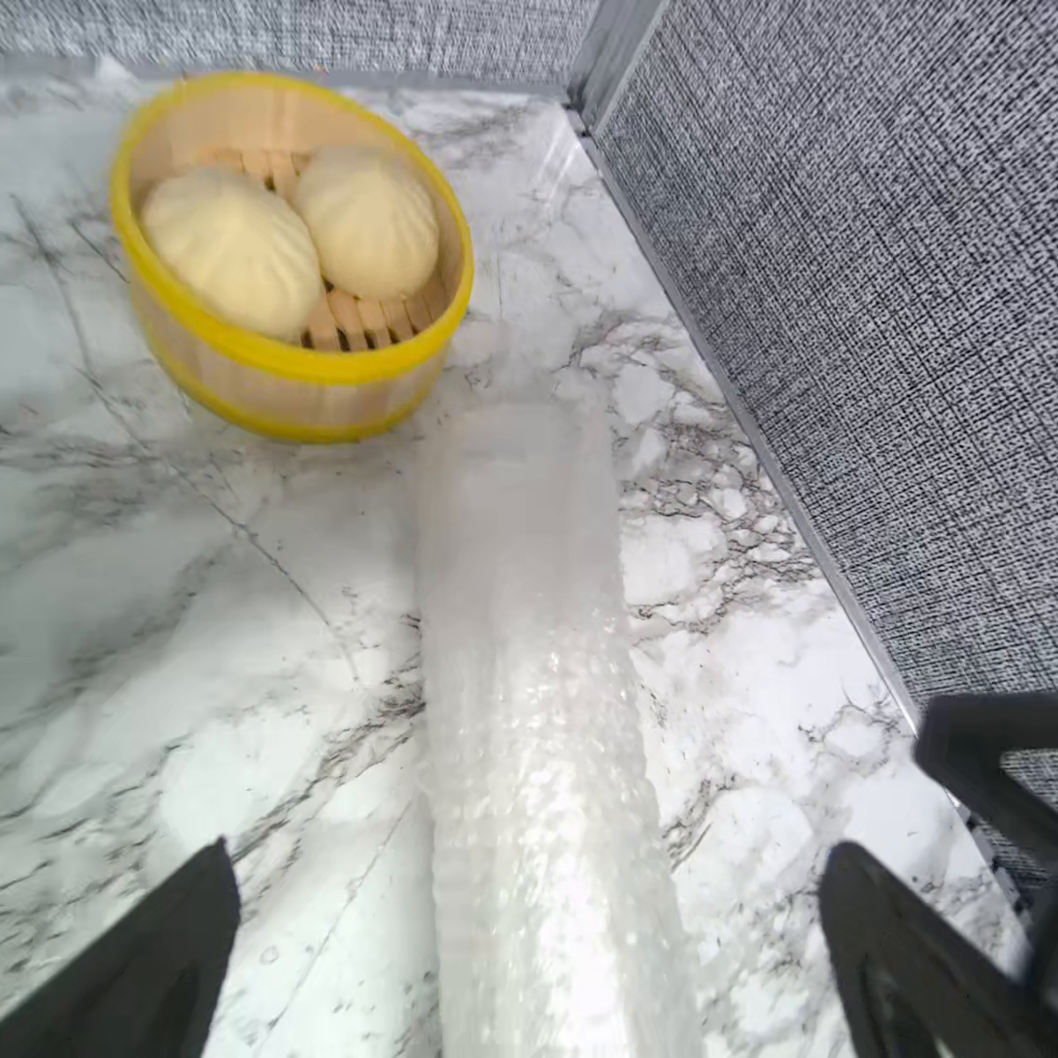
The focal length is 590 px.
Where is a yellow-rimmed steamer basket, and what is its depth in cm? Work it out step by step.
Location: (336, 387)
Edge pixels: (214, 411), (347, 100)
Size in the image = √((347 - 214)² + (411 - 100)²) = 338 px
Real size ≈ 15.1 cm
Distance = focal length · real size / size in the image = 590 · 15.1 / 338 = 26.4 cm
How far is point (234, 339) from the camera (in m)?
0.236
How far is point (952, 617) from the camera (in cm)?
43.5
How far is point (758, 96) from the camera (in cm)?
42.0
